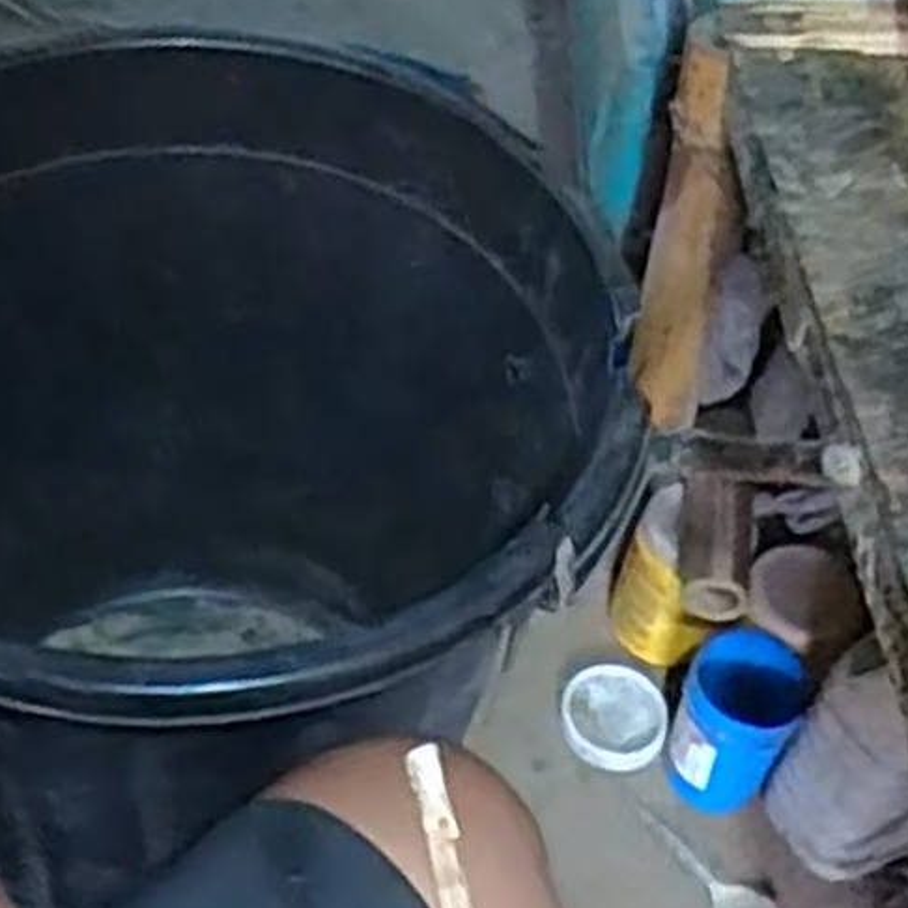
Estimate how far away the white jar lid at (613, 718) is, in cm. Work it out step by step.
Opposite edges: (613, 662), (613, 773)
Physical size ≈ 9.2 cm
Size in pixels = 773 − 662 = 111 px
Focal length ≈ 1440 px
Distance = focal length × physical size / size in pixels = 1440 × 9.2 / 111 = 119.4 cm
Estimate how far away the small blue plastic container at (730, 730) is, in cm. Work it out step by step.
Opposite edges: (776, 636), (684, 803)
Physical size ≈ 14.9 cm
Size in pixels = √((776 − 684)² + (803 − 636)²) = 191 px
Distance = focal length × physical size / size in pixels = 1440 × 14.9 / 191 = 112.3 cm
